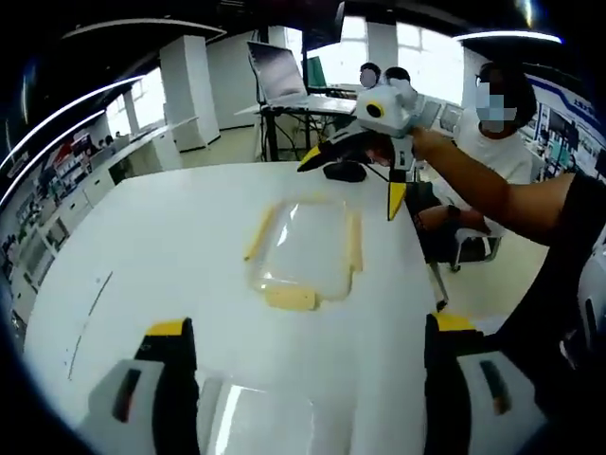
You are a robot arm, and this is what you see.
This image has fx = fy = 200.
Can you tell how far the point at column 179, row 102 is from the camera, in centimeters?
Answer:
275.2 cm.
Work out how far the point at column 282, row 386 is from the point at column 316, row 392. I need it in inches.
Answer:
1.4 in.
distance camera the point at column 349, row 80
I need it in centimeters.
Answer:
342.4 cm.
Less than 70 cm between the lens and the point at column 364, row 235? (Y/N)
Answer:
Y.
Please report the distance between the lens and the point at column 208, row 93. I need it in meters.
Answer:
3.111 m.
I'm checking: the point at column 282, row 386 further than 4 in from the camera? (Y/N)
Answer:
Y.
